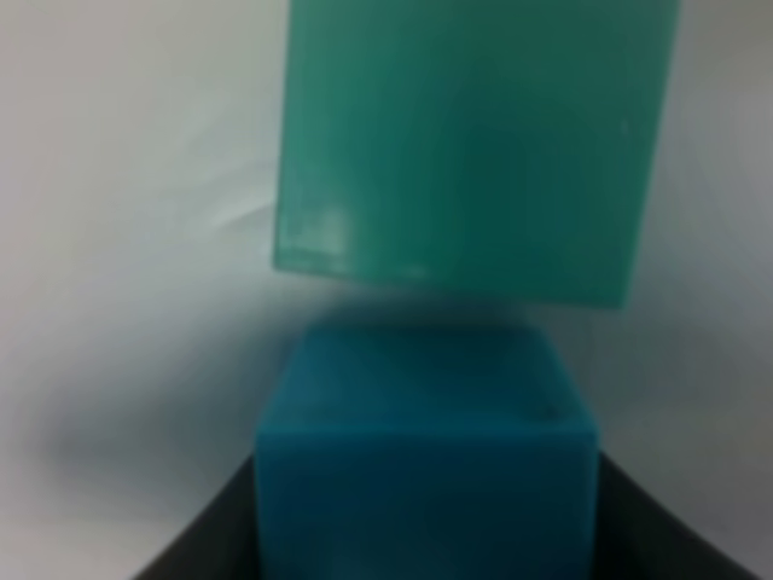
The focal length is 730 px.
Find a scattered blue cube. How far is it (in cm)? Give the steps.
Location: (423, 448)
Opposite edges: (255, 452), (597, 452)
Apparent span = 597 - 255 = 342 px
Physical span ≈ 4.6 cm
Distance from the camera = focal length × physical span / apparent span = 730 × 4.6 / 342 = 9.8 cm
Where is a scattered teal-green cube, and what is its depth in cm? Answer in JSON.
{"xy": [471, 145], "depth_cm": 9.5}
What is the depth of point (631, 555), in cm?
10.3
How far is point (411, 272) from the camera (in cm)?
9.8
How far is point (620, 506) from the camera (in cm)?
10.7
